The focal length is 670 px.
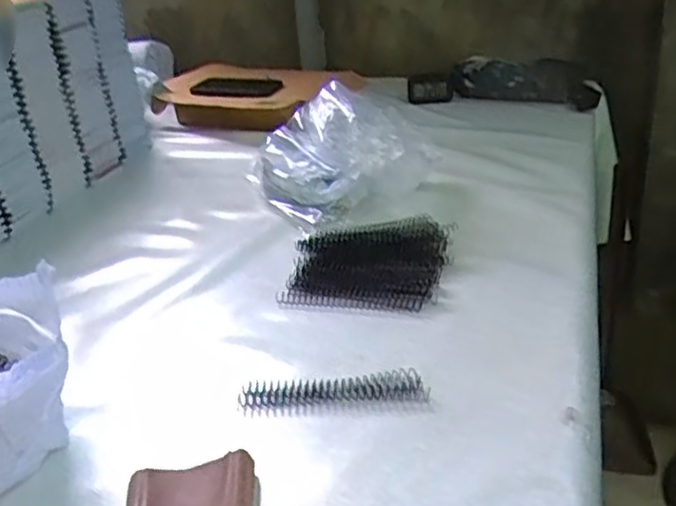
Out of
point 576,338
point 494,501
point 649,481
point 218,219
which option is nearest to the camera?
point 494,501

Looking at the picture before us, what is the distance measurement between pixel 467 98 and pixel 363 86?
0.715 feet

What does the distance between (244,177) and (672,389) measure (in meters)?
1.18

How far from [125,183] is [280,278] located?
20.97 inches

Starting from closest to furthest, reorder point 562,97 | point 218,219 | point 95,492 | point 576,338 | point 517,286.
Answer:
point 95,492
point 576,338
point 517,286
point 218,219
point 562,97

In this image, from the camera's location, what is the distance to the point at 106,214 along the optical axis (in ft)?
3.70

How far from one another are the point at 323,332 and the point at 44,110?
620mm

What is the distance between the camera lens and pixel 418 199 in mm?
951

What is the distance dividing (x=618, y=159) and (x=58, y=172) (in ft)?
3.76

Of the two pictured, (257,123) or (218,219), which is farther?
(257,123)

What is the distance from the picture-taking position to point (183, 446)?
0.55 meters

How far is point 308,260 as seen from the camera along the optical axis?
2.513 feet

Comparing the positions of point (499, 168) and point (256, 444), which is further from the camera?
point (499, 168)

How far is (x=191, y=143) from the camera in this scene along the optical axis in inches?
49.76

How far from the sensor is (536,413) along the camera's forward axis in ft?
1.73

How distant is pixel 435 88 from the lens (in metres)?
1.36

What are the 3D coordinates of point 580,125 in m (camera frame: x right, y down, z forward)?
(0.434, -0.229, 1.206)

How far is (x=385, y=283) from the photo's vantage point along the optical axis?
28.19 inches

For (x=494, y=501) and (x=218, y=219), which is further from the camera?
(x=218, y=219)

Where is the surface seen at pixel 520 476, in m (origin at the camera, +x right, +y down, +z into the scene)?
(0.127, 0.157, 0.470)

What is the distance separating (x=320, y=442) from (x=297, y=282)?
9.64 inches

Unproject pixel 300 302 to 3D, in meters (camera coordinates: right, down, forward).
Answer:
(-0.040, 0.053, 0.716)

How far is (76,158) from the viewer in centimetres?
108.2
